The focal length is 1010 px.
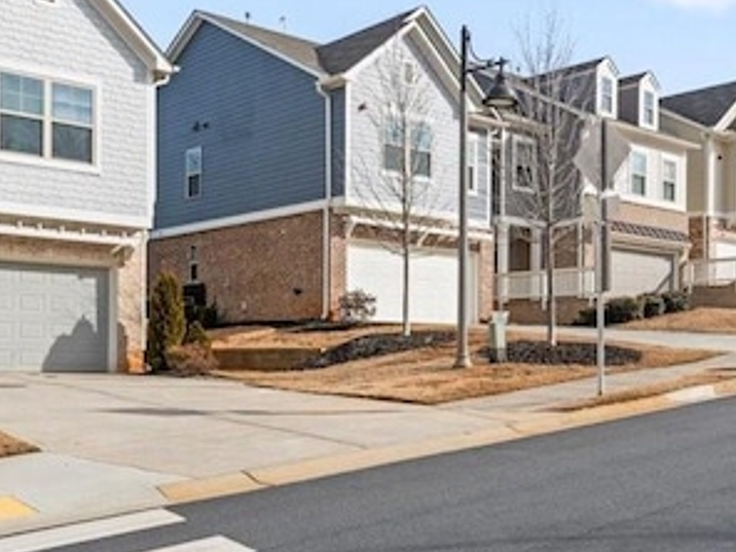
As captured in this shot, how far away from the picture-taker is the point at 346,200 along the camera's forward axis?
2678 cm

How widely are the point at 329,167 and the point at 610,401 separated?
49.6ft

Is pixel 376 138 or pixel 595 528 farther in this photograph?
pixel 376 138

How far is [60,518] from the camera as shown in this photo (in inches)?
317

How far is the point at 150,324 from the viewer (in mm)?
22235

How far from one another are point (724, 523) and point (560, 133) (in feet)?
80.9

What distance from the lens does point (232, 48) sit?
30973 millimetres

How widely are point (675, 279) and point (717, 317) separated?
7.60m

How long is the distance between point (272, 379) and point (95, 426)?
21.3 feet

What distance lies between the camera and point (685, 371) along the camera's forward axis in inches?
660

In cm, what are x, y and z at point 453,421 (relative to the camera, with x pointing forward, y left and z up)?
(1248, -108, -182)

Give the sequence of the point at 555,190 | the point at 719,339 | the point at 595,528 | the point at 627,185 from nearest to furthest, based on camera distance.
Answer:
the point at 595,528
the point at 719,339
the point at 555,190
the point at 627,185

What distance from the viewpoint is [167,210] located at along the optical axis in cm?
3295

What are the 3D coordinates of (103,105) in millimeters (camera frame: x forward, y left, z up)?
(21848, 5346, 3432)

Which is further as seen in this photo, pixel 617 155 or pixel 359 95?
pixel 359 95

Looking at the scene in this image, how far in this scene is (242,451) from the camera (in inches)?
417

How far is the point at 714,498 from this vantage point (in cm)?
751

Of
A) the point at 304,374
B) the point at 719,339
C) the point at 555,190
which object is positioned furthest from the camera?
the point at 555,190

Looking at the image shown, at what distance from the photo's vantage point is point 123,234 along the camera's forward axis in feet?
72.4

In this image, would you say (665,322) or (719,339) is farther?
(665,322)

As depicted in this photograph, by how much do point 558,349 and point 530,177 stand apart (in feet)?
42.5

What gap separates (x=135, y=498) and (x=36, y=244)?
13.4m

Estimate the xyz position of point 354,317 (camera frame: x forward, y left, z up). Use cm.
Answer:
(2694, 32, -111)
